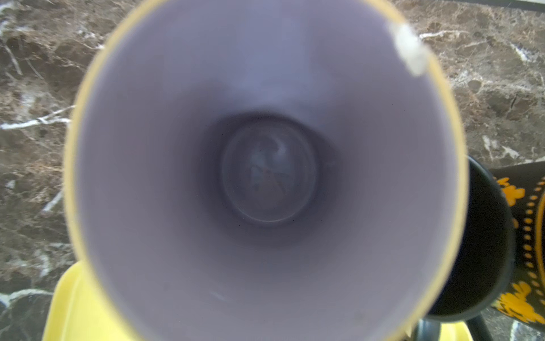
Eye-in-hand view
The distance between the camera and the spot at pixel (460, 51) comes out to twenty-four centimetres.
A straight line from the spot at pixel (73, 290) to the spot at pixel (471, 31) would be fifty-two centimetres long.
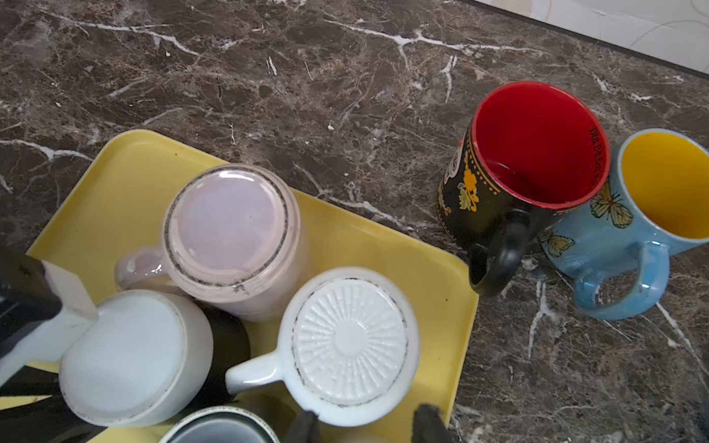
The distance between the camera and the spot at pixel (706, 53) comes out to forty-four centimetres.
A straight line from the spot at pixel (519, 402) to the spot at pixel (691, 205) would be twenty centimetres long.
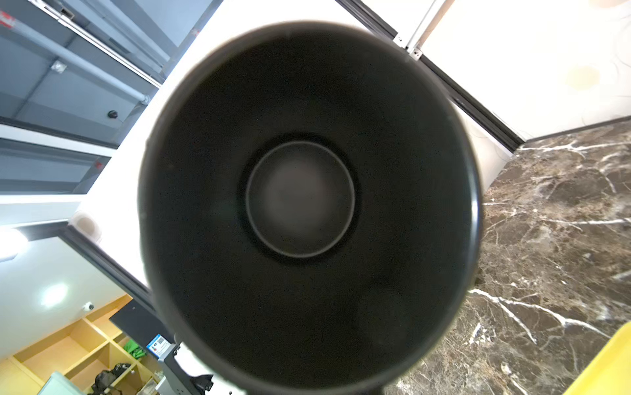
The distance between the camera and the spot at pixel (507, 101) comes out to fifty-eight centimetres.
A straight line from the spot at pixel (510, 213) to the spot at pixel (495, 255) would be eleven centimetres long.
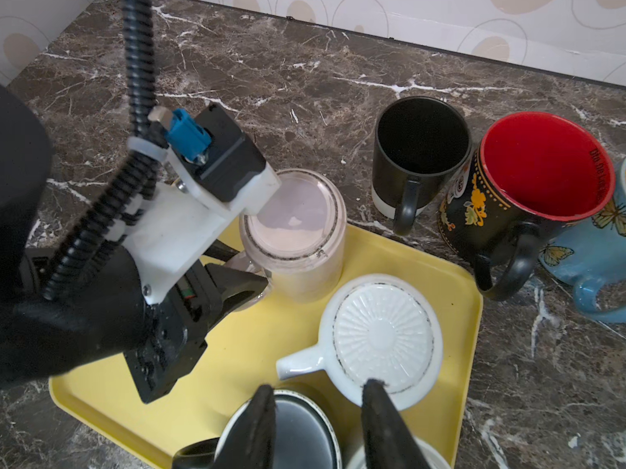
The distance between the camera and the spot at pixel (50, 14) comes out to fifty-five centimetres.
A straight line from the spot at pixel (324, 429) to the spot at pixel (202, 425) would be fifteen centimetres long.
